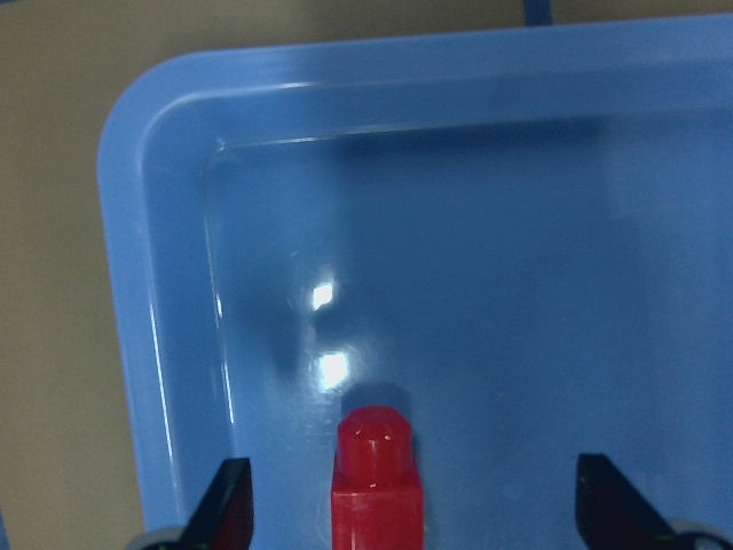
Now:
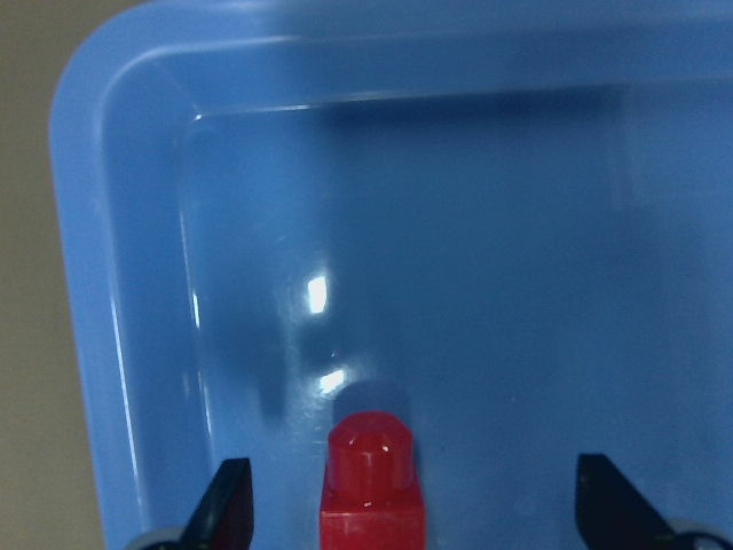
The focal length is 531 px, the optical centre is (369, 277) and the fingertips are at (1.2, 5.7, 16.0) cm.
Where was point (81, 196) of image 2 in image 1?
[124, 220]
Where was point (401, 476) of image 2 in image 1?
[402, 461]
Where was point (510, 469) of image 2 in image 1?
[499, 457]
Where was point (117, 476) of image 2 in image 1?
[155, 461]
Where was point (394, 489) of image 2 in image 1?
[396, 472]
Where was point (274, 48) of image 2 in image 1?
[290, 92]
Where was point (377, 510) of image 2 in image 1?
[381, 490]
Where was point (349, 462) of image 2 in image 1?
[356, 449]
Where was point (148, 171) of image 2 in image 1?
[179, 196]
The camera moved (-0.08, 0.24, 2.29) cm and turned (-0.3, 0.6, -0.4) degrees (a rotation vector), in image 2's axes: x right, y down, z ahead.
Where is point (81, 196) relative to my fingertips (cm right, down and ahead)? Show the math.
Match in image 1: (124, 220)
Lens distortion: small
Corrected for the turn = (124, 220) rotated by (0.3, -0.6, 0.4) degrees = (117, 215)
Disparity in x = 117 − 81 = 36 px
Pixels from centre = 117 − 369 = -252 px
Depth = (focal length × move right − pixels from centre × move ahead) / disparity = (531 × (-0.08) − (-252) × 2.29) / 36 = (-42.48 − (-577.08)) / 36 = 534.6 / 36 = 14.9 cm
Right of the camera = (x − centre x) × depth / focal length = (81 − 369) × 14.9 / 531 = -8.1 cm
Down from the camera = (y − centre y) × depth / focal length = (196 − 277) × 14.9 / 531 = -2.3 cm
Offset = (right, down, depth) − fingertips = (-8.1, -2.3, 14.9) − (1.2, 5.7, 16.0) = (-9.3, -8.0, -1.1) cm
Would closing now pinch that exact spot? no
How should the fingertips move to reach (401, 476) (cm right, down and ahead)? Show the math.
Match in image 1: (402, 461)
Lens distortion: small
Corrected for the turn = (402, 461) rotated by (0.3, -0.6, 0.4) degrees = (395, 458)
Disparity in y = 458 − 476 = -18 px
Pixels from centre = 458 − 277 = 181 px
Depth = (focal length × move down − pixels from centre × move ahead) / disparity = (531 × 0.24 − 181 × 2.29) / (-18) = (127.44 − 414.49) / (-18) = -287.05 / (-18) = 15.9 cm
Right of the camera = (x − centre x) × depth / focal length = (401 − 369) × 15.9 / 531 = 1.0 cm
Down from the camera = (y − centre y) × depth / focal length = (476 − 277) × 15.9 / 531 = 6.0 cm
Offset = (right, down, depth) − fingertips = (1.0, 6.0, 15.9) − (1.2, 5.7, 16.0) = (-0.2, 0.3, -0.1) cm
Would closing now pinch that exact spot? yes
